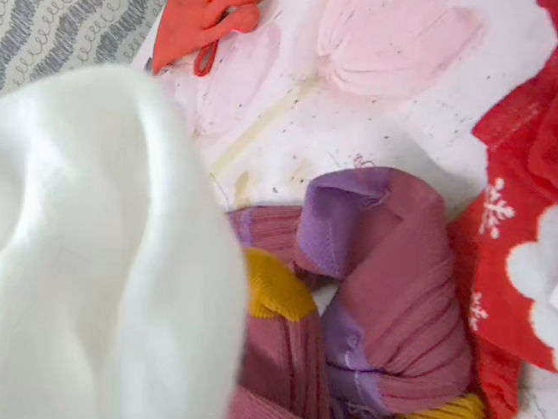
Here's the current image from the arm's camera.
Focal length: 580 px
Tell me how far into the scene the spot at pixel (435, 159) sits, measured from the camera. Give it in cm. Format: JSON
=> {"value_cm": 34.7}
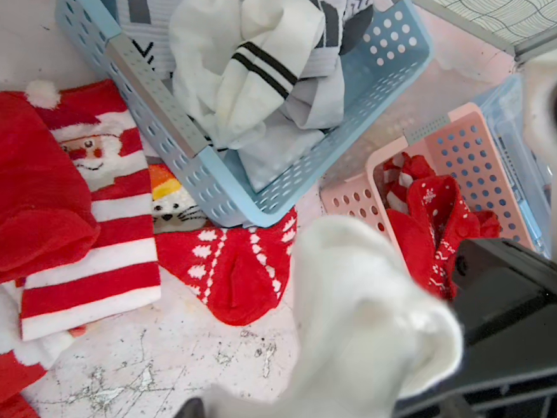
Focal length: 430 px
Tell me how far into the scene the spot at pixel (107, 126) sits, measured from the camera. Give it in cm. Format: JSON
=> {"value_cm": 31.8}
